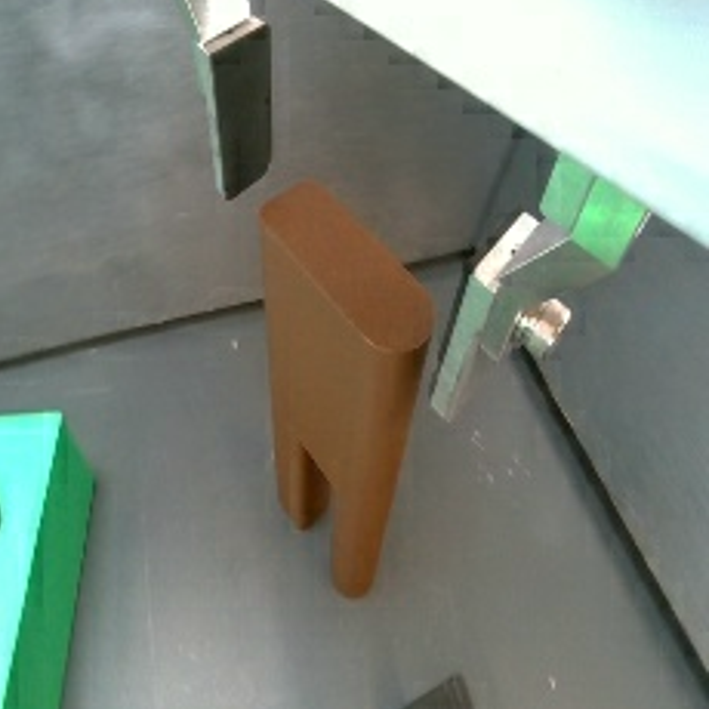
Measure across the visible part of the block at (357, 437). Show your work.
True size ≈ 14.7 cm
Opposite edges: (343, 208), (367, 590)
Apparent size = √((367 - 343)² + (590 - 208)²) = 383 px
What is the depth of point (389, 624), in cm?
24.1
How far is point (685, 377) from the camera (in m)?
0.250
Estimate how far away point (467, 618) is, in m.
0.242
